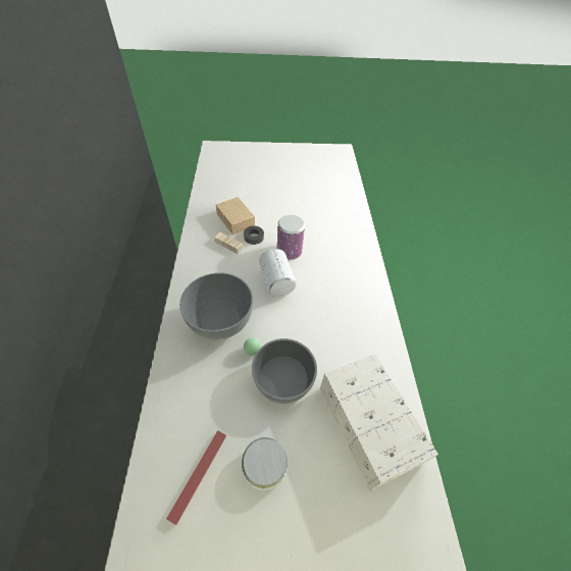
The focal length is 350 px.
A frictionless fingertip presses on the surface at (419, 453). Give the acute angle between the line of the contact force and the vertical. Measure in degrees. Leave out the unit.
0
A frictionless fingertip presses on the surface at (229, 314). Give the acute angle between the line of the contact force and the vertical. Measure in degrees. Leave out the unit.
0
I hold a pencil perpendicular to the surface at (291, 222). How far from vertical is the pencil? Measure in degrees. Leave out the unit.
0
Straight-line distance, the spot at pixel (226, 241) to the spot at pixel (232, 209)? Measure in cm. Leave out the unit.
11.9
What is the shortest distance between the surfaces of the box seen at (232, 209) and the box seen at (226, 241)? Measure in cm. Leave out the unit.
2.7
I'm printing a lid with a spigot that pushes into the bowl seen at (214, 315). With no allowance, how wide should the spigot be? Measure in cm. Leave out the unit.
15.7
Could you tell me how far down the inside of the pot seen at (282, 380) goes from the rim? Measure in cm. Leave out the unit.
5.4
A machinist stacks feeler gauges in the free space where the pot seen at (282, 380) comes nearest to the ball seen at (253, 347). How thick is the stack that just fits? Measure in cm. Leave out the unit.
1.5
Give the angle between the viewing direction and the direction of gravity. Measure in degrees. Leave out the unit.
38
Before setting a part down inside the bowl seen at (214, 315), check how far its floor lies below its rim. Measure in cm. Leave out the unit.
8.2
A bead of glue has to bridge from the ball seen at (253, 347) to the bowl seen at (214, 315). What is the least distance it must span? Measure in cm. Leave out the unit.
2.5
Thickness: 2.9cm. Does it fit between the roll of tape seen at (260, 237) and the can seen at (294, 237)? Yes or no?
yes
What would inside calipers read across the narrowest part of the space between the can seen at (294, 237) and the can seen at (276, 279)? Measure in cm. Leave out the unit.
1.8
